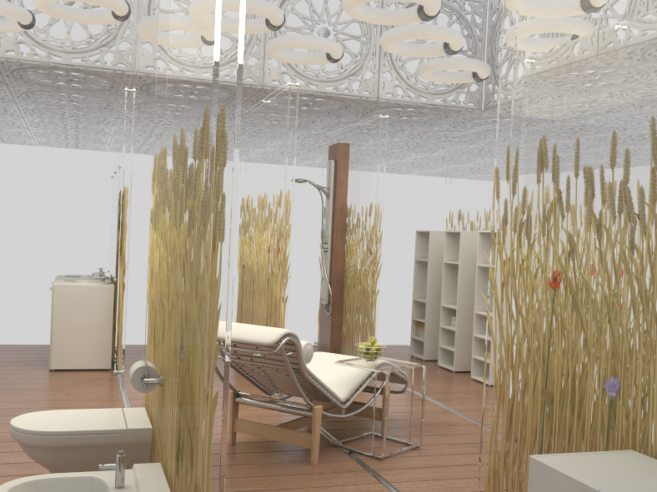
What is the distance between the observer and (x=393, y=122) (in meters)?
9.12

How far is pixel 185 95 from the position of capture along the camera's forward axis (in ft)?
8.89

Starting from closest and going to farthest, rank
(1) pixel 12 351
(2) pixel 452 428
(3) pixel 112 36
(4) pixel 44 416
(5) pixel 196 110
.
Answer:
(5) pixel 196 110 < (4) pixel 44 416 < (2) pixel 452 428 < (3) pixel 112 36 < (1) pixel 12 351

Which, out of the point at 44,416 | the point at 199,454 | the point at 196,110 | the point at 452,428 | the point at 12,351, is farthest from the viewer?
the point at 12,351

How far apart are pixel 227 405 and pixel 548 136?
1491 mm

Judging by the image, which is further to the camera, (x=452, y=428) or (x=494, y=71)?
(x=494, y=71)

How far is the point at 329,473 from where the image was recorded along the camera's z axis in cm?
415

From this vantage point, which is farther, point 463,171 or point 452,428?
point 463,171

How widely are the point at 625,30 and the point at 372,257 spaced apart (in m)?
5.26

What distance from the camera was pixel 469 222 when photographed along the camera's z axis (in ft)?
26.9

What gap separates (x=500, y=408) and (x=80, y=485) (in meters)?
1.65

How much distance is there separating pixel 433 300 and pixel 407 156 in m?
4.70

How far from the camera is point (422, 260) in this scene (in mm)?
8671

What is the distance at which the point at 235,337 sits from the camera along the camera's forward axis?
4.08m

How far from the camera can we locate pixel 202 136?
2297 millimetres

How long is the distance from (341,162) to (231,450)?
173 inches

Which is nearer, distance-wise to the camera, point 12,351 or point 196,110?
point 196,110

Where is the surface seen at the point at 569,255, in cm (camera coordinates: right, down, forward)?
(83, 3, 255)

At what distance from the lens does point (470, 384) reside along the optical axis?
7083mm

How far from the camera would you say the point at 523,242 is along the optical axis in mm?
2819

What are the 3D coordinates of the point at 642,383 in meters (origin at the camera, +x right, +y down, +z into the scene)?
(0.93, 0.41, 2.20)

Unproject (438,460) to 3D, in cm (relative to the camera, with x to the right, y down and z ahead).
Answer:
(67, 131, 450)

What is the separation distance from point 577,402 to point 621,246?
0.55 meters
